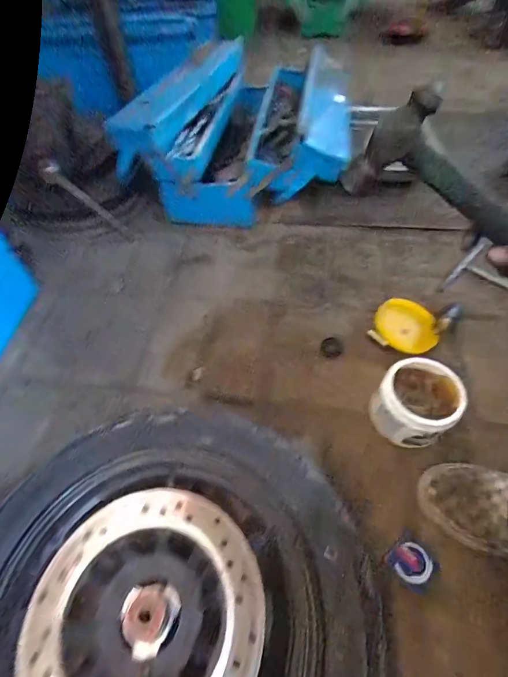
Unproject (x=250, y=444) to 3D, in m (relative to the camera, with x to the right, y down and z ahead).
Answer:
(-0.004, 0.128, 0.430)

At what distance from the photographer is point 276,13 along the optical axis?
5.338 ft

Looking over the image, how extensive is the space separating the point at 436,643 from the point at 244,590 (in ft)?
0.82

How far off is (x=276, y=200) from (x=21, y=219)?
56.9cm

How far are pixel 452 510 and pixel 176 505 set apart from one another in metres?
0.33

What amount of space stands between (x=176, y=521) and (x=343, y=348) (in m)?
0.38

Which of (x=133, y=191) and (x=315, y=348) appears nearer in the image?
(x=315, y=348)

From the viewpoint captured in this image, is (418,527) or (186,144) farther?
(186,144)

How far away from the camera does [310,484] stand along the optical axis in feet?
1.36

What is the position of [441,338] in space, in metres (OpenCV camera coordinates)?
(0.319, 0.000, 0.607)

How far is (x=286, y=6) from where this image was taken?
1.50 metres

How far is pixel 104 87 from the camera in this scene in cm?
109.8

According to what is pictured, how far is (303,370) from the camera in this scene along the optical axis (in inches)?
23.25

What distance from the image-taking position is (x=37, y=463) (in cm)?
49.9

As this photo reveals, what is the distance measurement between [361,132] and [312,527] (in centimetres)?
114.0

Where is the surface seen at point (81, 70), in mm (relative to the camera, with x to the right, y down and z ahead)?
(-508, -790, 1051)

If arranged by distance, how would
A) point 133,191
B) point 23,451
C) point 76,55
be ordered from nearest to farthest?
1. point 23,451
2. point 133,191
3. point 76,55

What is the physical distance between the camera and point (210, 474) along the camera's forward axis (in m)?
0.43

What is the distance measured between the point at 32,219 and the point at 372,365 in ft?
2.58

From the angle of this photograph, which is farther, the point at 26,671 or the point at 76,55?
the point at 76,55

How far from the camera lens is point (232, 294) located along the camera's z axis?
66.8 cm

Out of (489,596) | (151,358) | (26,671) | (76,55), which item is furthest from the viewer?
(76,55)

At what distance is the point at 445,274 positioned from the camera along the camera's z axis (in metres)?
0.72
